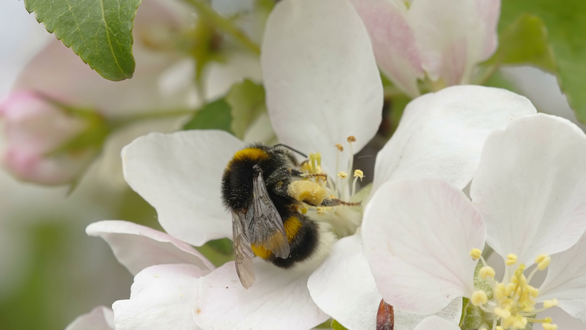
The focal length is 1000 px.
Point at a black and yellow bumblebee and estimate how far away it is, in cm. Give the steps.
Pixel: (271, 207)
Edge pixels: (267, 146), (274, 263)
Span in pixels = sqrt((274 - 267)^2 + (263 - 146)^2) = 117 px
Real span: about 1.4 cm
Distance = focal length * real span / span in pixels = 1000 * 1.4 / 117 = 12.0 cm
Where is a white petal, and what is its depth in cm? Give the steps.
Pixel: (447, 134)
Edge pixels: (375, 173), (518, 95)
Span in pixels = sqrt((518 - 375)^2 + (173 - 95)^2) = 163 px
Real span: about 1.9 cm
Distance = focal length * real span / span in pixels = 1000 * 1.9 / 163 = 11.7 cm
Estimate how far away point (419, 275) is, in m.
0.11
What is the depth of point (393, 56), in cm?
13.1
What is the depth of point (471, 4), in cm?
12.7
